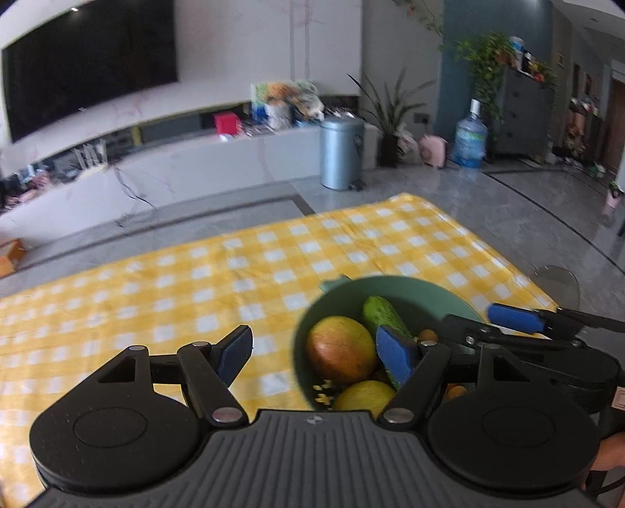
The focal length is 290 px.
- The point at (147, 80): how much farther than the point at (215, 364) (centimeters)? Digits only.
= 108.9
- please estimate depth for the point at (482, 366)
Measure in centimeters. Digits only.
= 7.7
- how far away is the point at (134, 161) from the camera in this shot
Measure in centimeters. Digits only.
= 132.1
